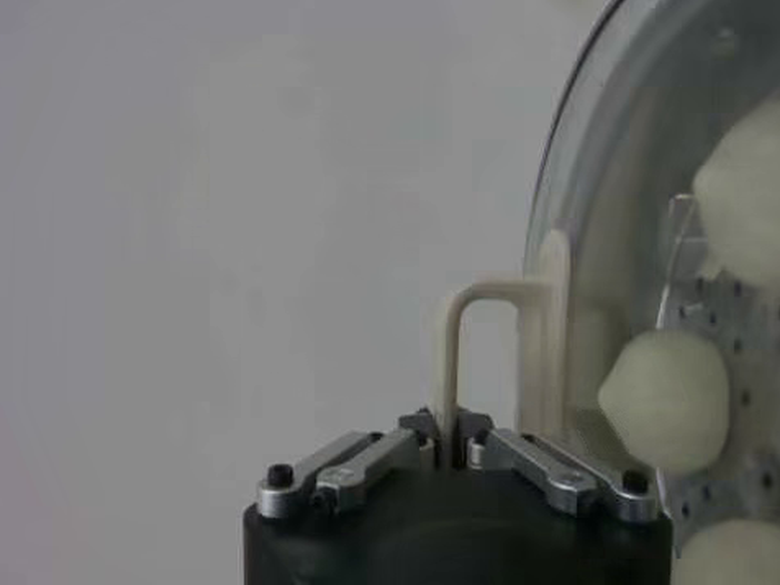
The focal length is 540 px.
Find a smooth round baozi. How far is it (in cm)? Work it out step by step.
Position in the image: (666, 389)
Edge pixels: (640, 459), (701, 338)
Size in pixels = √((701 - 640)² + (459 - 338)²) = 136 px
Physical size ≈ 6.9 cm
Depth = focal length · physical size / size in pixels = 540 · 6.9 / 136 = 27.4 cm
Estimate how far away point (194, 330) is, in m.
0.505
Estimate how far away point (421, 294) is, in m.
0.513
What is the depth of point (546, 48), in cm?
51.5
